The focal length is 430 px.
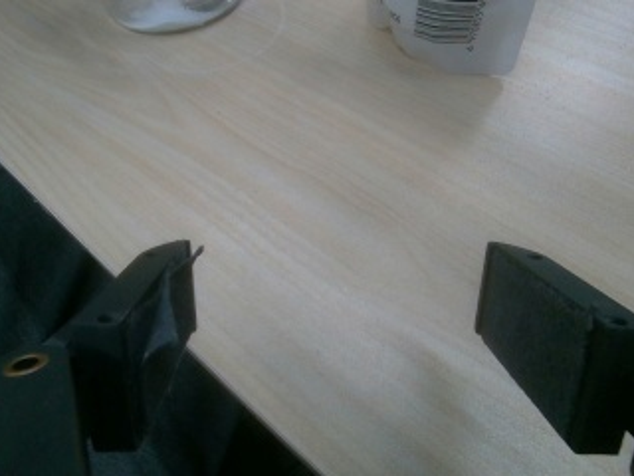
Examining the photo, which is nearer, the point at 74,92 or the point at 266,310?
the point at 266,310

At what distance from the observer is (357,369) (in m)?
0.124

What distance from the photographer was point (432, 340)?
0.128m

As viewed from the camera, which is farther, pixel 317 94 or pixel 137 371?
pixel 317 94

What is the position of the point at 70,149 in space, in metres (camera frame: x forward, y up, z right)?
(0.178, 0.038, -0.105)

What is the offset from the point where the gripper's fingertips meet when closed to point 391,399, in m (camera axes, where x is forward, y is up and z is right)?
(0.007, -0.036, 0.017)

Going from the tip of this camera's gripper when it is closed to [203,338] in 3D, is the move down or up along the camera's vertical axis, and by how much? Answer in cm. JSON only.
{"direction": "down", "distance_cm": 2.2}

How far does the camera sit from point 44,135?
184 mm

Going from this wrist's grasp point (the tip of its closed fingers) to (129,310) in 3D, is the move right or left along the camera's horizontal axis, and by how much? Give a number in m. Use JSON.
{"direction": "left", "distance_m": 0.033}

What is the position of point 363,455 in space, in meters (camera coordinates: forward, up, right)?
(0.112, -0.057, 0.012)

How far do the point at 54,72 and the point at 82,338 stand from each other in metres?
0.202

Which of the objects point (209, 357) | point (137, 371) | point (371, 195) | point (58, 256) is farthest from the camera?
point (58, 256)

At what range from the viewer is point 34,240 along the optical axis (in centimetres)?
28.7

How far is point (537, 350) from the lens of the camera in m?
0.082

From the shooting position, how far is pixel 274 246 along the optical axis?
146 millimetres

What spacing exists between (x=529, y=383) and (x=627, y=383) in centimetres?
1.8

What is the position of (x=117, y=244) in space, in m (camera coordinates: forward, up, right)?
(0.150, -0.002, -0.071)

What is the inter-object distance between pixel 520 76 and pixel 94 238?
7.41 inches

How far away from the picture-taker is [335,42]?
8.22 inches

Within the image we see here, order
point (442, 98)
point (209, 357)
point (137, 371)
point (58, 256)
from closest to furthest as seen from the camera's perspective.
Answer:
1. point (137, 371)
2. point (209, 357)
3. point (442, 98)
4. point (58, 256)

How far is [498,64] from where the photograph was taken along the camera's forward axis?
18.7cm

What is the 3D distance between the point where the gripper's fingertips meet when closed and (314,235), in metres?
0.037

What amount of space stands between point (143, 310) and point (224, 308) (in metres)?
0.067

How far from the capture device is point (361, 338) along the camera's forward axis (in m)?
0.128

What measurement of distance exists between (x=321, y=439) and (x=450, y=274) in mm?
64

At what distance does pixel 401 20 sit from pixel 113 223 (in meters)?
0.143
